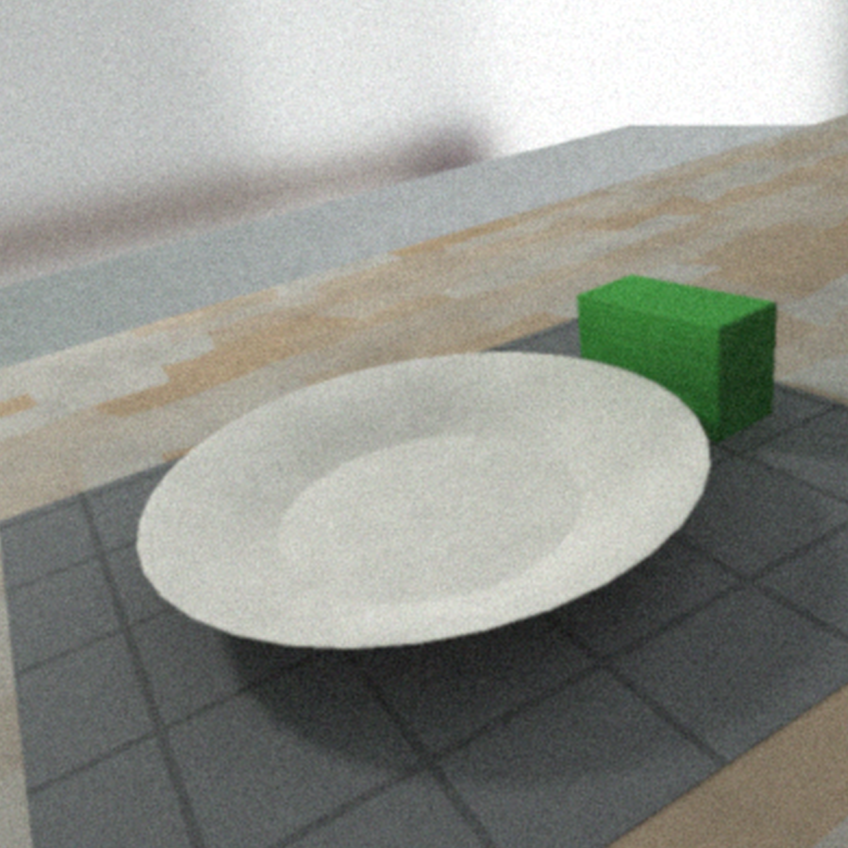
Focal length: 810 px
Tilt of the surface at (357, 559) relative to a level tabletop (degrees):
0°
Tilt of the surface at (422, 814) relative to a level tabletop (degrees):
0°
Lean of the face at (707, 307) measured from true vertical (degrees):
90°
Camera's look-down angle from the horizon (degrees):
25°
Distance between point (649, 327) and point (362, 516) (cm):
13 centimetres
